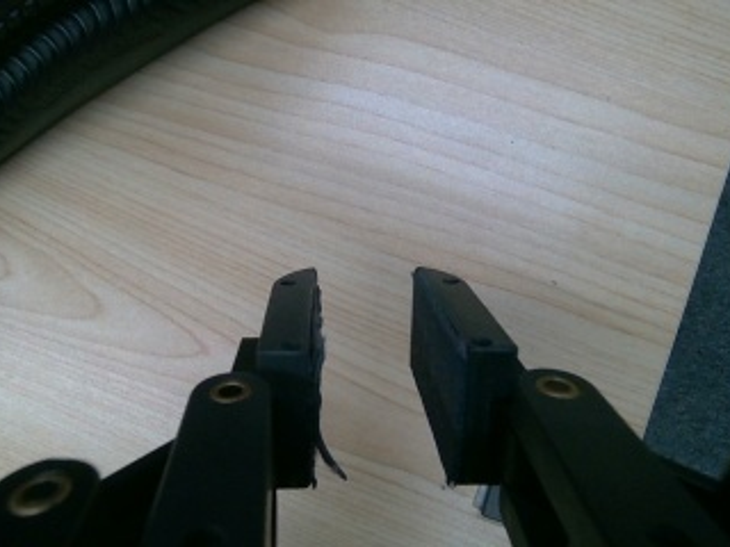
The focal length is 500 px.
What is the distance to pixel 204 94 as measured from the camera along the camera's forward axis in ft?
0.562

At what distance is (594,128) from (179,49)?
0.483 ft

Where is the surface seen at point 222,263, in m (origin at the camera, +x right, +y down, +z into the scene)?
(-0.048, -0.003, 0.165)

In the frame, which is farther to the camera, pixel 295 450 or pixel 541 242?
pixel 541 242

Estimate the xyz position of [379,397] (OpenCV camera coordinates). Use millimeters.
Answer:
(4, 40, 161)

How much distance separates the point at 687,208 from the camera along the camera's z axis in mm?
170

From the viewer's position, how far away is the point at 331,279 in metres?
0.165

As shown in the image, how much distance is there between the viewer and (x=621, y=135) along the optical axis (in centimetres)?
17.2

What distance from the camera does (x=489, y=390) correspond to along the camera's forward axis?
7.7 cm

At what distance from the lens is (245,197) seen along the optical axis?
167 millimetres

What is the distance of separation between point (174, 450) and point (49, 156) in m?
0.154

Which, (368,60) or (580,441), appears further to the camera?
(368,60)

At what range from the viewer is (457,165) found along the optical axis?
6.70 inches

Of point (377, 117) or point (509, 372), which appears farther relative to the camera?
point (377, 117)

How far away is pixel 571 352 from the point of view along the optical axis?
164 mm

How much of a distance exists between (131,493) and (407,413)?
0.358 feet

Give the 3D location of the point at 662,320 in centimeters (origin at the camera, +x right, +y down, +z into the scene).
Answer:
(9.5, 1.5, 16.6)

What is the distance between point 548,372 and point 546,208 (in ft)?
0.339

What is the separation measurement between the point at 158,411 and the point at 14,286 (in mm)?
67

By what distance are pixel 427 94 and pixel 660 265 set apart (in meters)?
0.095

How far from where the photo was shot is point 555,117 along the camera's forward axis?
0.567 feet
